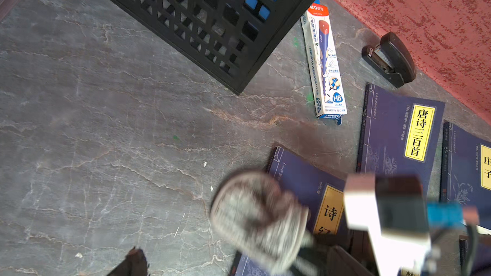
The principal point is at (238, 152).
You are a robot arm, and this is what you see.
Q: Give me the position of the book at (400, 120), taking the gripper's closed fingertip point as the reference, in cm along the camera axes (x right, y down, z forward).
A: (29.3, -10.5, 23.5)
